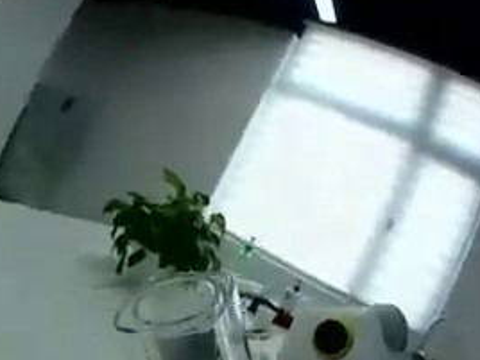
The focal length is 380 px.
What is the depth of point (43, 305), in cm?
71.8
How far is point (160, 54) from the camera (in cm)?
314.9
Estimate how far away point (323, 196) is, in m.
2.505
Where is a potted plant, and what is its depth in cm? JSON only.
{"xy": [176, 231], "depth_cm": 107.8}
